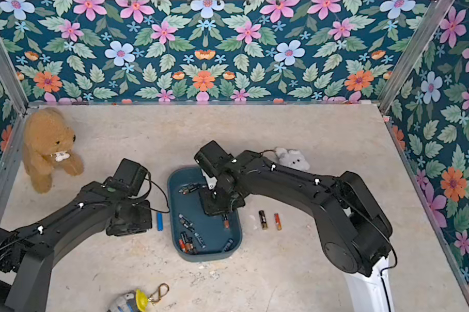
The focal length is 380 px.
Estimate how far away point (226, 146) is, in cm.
112.9
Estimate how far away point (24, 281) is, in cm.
44.9
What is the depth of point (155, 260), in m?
0.907
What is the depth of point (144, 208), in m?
0.839
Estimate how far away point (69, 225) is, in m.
0.545
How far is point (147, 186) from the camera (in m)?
0.797
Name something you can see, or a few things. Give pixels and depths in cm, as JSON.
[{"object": "brown teddy bear", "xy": [48, 141], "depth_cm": 91.1}, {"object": "keychain toy with yellow cap", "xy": [126, 310], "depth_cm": 78.6}]
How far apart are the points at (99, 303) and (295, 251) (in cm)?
47.8
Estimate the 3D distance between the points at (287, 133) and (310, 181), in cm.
57.5
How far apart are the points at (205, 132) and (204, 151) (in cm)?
34.5
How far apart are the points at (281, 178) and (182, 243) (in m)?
0.366
